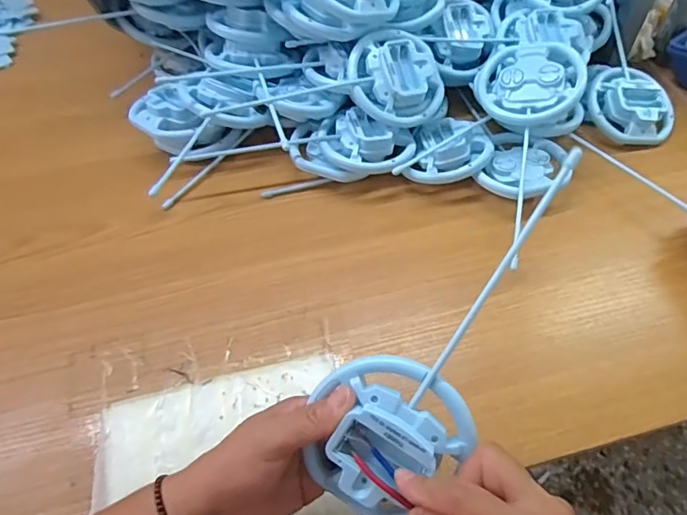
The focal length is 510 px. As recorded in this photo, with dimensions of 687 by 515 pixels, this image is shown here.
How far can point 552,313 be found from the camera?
1.539ft

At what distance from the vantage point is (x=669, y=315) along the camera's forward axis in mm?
462

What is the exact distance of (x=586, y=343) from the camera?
1.484 feet

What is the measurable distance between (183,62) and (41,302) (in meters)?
0.369

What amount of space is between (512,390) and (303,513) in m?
0.196

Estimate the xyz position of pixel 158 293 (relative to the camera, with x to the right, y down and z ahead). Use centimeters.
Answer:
(-18.2, 3.6, 51.0)

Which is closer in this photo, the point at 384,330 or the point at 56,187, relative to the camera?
the point at 384,330

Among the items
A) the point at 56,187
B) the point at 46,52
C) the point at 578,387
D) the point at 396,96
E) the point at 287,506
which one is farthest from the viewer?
the point at 46,52

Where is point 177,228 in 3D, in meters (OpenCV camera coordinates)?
(-0.178, -0.031, 0.558)

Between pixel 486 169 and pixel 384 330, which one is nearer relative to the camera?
pixel 384 330

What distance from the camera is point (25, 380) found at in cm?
46.5

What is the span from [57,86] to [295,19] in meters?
0.373

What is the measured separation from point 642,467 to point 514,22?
98.7 cm

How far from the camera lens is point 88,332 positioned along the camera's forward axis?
48.5 centimetres

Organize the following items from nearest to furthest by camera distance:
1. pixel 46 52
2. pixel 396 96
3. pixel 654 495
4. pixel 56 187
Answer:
pixel 396 96 < pixel 56 187 < pixel 46 52 < pixel 654 495

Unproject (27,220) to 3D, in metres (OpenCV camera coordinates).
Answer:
(-0.346, -0.040, 0.574)

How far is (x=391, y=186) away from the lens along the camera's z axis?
575 mm

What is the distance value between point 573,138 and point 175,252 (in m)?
0.455

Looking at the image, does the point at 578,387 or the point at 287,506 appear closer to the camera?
the point at 287,506

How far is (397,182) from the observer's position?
1.903ft

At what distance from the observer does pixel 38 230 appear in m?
0.571

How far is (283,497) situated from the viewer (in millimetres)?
330

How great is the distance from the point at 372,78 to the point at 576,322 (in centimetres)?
31.4
